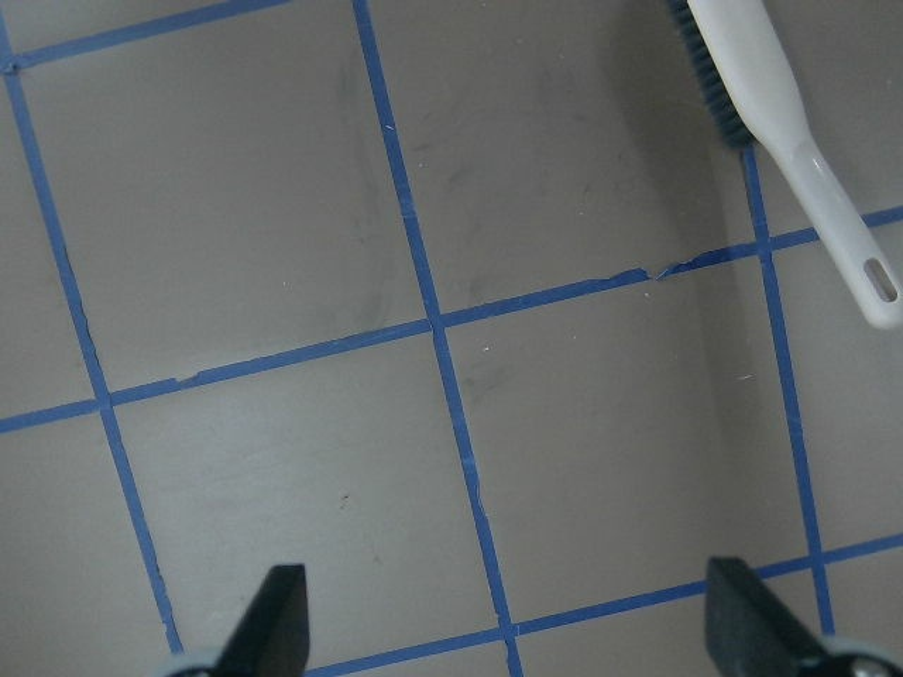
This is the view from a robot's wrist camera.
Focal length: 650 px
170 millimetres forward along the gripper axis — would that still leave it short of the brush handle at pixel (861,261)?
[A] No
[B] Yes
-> B
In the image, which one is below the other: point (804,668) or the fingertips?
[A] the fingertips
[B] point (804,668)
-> B
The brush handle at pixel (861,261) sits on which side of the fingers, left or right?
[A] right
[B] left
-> A
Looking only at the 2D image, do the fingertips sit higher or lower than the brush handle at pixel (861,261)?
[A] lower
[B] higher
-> A
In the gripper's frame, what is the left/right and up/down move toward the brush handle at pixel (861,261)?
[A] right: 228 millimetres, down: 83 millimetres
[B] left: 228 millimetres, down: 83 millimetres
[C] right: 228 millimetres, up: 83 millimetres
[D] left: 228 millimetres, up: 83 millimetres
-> C
